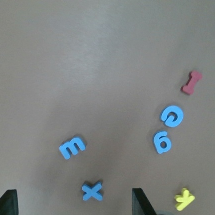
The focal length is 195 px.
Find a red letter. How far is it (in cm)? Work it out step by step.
Pixel: (191, 83)
Endpoints: (185, 93), (198, 71)
Size in the image = √((198 − 185)² + (93 − 71)²) = 26 px
Actual size ≈ 3.6 cm
Distance from the camera = focal length × actual size ÷ size in the image = 195 × 3.6 ÷ 26 = 27.0 cm
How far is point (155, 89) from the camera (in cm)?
28.8
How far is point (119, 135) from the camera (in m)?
0.300
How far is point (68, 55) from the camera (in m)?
0.282
